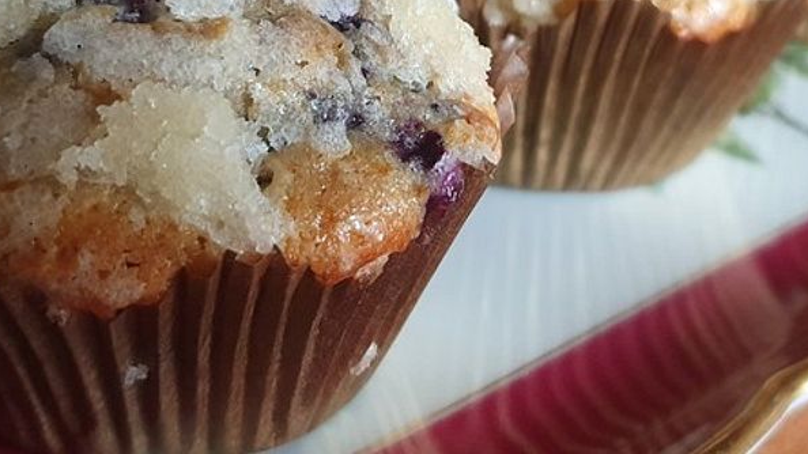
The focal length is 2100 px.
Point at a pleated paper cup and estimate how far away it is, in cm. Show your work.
Location: (630, 90)
Edge pixels: (505, 139), (807, 11)
Span in pixels = √((807 - 505)² + (139 - 11)²) = 328 px
Real span ≈ 4.5 cm
Depth = focal length · real span / span in pixels = 2100 · 4.5 / 328 = 28.8 cm
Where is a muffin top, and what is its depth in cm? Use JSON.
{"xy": [139, 89], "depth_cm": 22.8}
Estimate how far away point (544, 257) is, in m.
0.280
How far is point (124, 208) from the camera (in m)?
0.225
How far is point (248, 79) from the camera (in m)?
0.233
